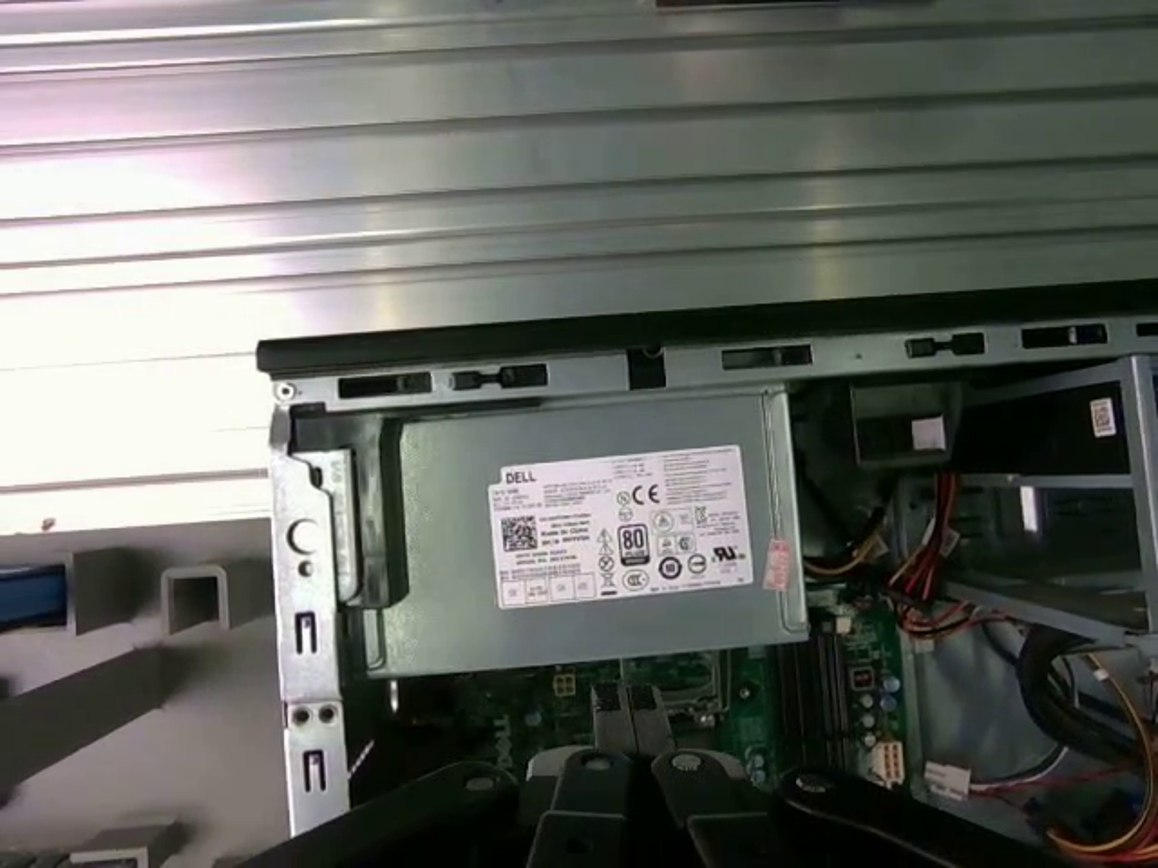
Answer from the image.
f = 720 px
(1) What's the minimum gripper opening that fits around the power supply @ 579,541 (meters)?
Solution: 0.076 m
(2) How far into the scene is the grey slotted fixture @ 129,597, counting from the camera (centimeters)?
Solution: 35.8 cm
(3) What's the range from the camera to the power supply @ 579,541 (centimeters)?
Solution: 21.6 cm
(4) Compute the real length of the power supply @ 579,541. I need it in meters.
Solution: 0.119 m
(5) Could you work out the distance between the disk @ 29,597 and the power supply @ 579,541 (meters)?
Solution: 0.255 m
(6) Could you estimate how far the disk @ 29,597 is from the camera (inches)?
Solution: 12.0 in
